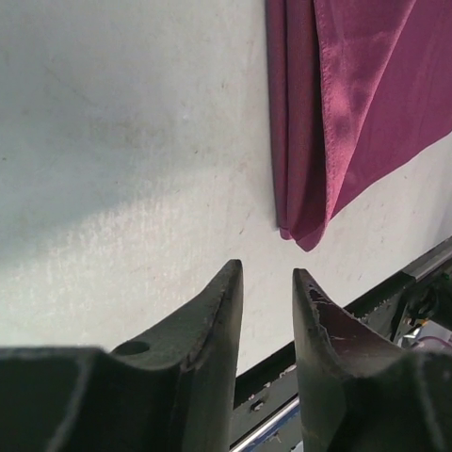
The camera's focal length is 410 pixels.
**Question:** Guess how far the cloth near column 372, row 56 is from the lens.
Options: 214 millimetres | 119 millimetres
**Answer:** 214 millimetres

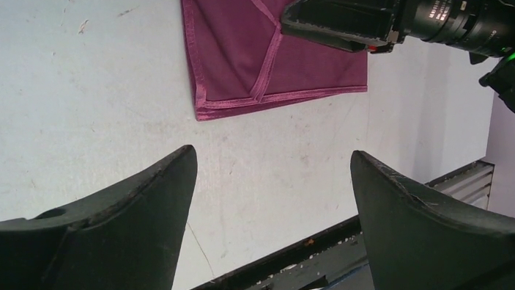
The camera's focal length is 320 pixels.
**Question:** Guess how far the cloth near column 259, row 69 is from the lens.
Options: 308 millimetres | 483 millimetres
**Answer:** 308 millimetres

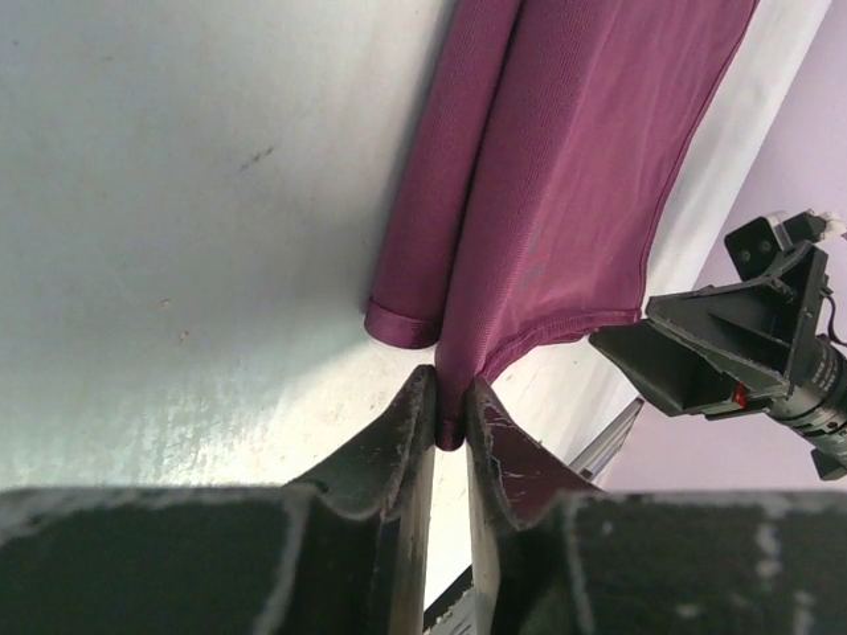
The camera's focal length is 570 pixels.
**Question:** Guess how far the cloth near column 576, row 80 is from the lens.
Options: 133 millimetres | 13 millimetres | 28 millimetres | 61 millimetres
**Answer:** 133 millimetres

